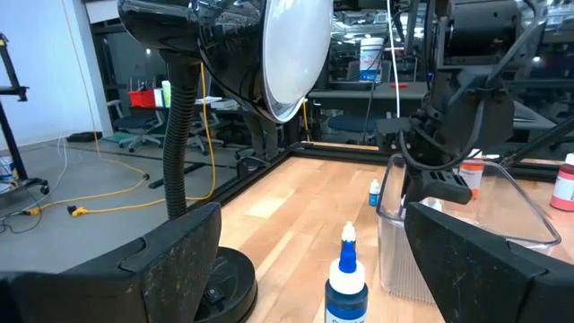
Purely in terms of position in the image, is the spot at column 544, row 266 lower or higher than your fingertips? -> In the image, the spot at column 544, row 266 appears lower than the fingertips.
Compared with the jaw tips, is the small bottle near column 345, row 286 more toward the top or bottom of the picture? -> The small bottle near column 345, row 286 is nearer the bottom of the picture than the jaw tips.
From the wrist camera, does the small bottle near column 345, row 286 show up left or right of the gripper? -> The answer is right.
